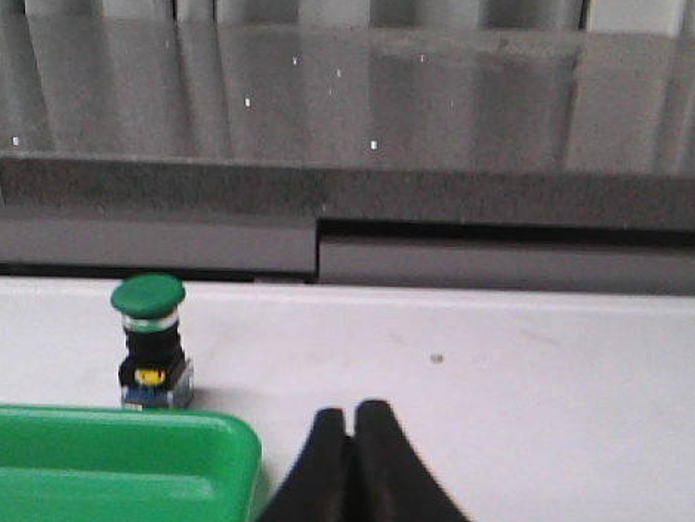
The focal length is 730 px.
[INFO] required fingertip move to reach the green tray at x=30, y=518: 0.15 m to the left, 0.16 m down, 0.18 m forward.
[INFO] lateral correction for the green button: Left.
[INFO] end effector advance needed to reach the green button: 0.25 m.
